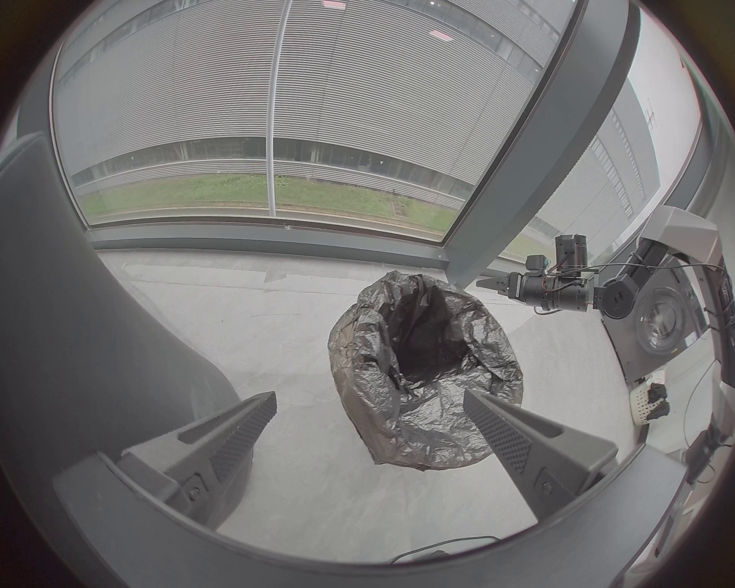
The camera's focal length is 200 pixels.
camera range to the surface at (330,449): 0.307 meters
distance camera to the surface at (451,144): 0.401 meters
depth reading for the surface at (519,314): 0.673 meters
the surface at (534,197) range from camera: 0.344 meters
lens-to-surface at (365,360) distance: 0.180 meters
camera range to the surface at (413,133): 0.378 meters
